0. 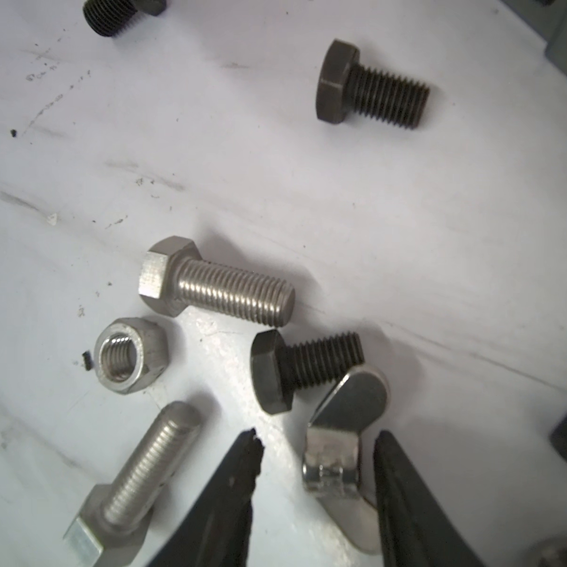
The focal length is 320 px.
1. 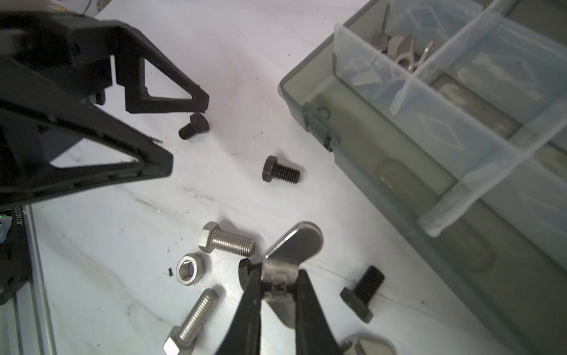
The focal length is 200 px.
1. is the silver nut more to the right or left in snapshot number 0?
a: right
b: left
b
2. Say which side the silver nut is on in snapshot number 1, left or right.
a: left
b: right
a
